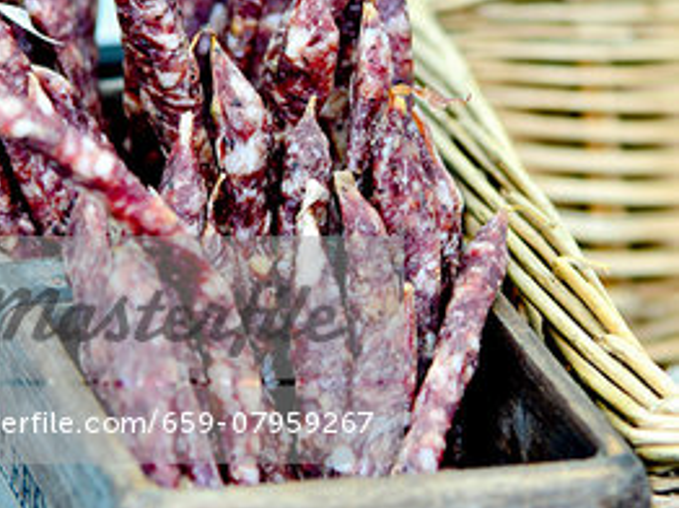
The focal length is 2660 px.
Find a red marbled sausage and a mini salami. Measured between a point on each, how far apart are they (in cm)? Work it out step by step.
Red marbled sausage: pixel (457, 348), depth ~ 102.8 cm
Mini salami: pixel (180, 265), depth ~ 98.0 cm
Difference across the image ~ 11.0 cm
Depth difference = 102.8 - 98.0 = 4.8 cm
Straight-line distance = sqrt(difference across the image**2 + depth difference**2) = sqrt(11.0**2 + 4.8**2) = 12.0 cm
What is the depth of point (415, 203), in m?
1.056
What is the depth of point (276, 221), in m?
1.080
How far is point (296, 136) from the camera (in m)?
1.059
